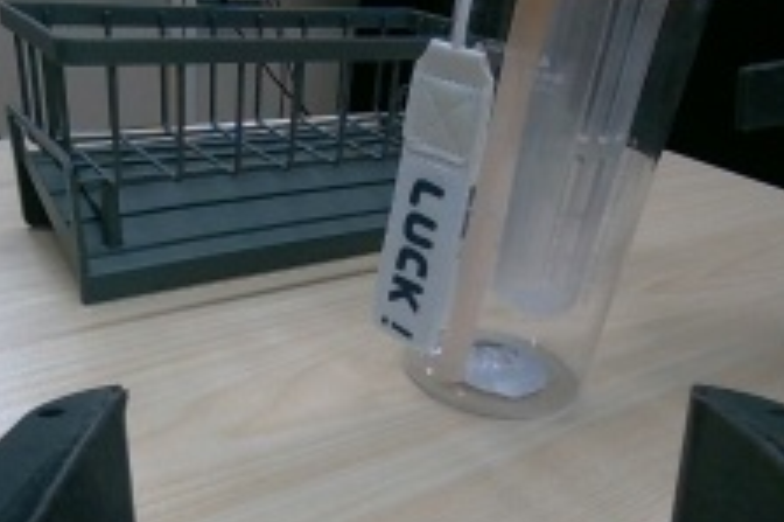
the white tag near x=449, y=110 vs the basket near x=215, y=173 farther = The basket
true length of the white tag near x=449, y=110 = 9.5 cm
